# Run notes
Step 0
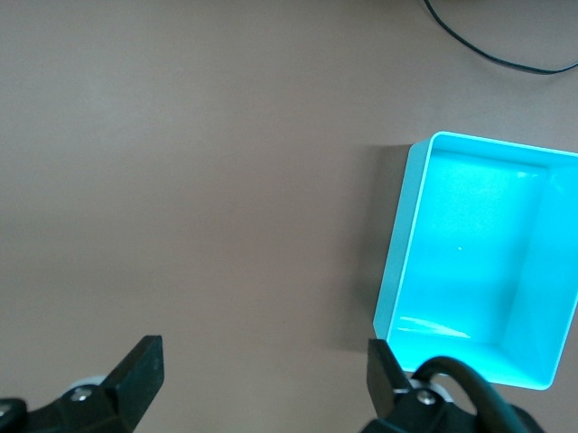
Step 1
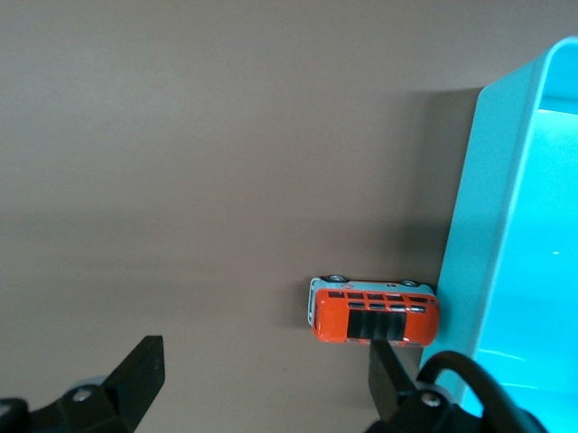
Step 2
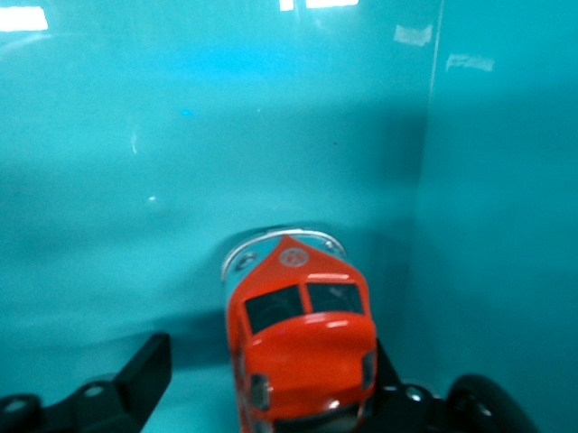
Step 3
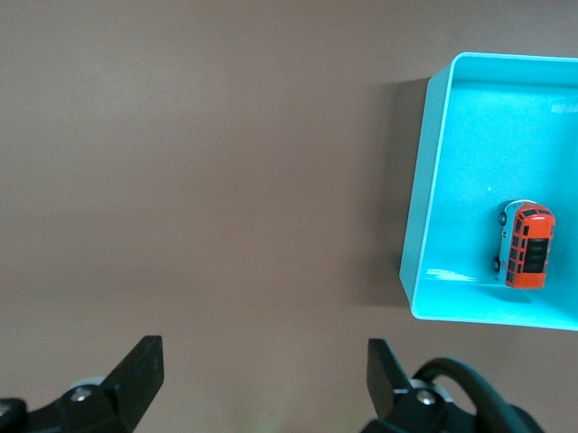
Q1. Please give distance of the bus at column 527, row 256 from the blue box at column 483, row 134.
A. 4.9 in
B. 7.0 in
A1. B.

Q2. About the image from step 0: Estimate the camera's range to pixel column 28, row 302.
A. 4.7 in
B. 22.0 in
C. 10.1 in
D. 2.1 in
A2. B.

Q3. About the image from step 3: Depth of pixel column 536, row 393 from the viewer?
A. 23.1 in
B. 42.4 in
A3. A.

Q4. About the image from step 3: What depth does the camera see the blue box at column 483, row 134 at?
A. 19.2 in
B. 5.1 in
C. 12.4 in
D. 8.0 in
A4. A.

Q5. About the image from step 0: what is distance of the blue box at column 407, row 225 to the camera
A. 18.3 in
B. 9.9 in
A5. A.

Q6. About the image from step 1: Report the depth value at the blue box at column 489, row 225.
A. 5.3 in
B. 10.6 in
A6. B.

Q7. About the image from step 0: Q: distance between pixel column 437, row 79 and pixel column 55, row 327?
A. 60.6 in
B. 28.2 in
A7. B.

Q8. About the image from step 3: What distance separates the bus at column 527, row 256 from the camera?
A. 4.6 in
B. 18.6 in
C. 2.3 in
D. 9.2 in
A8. B.

